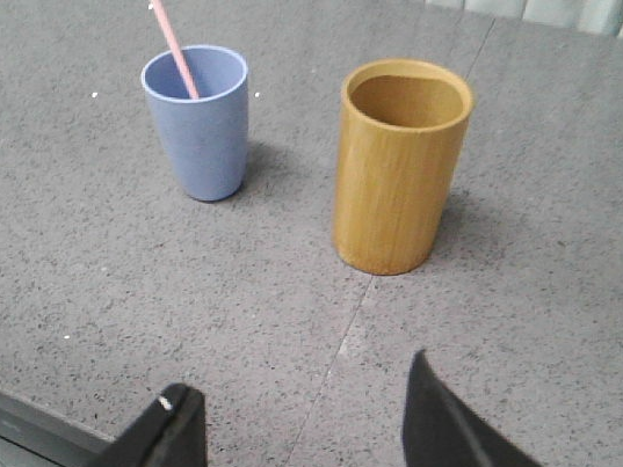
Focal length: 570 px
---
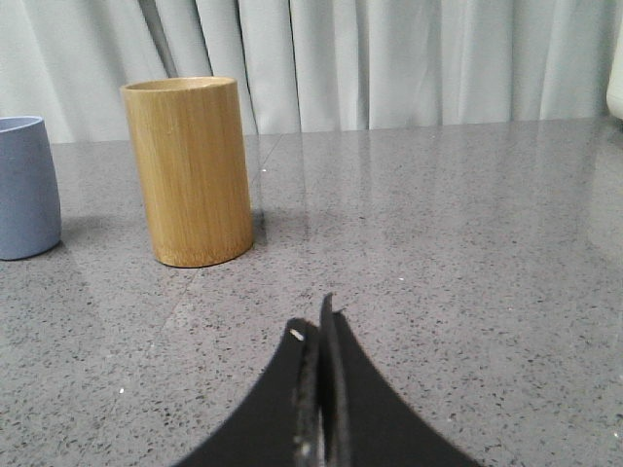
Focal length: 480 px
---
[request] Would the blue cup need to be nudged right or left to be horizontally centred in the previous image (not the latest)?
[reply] right
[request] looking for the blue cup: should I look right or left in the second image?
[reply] left
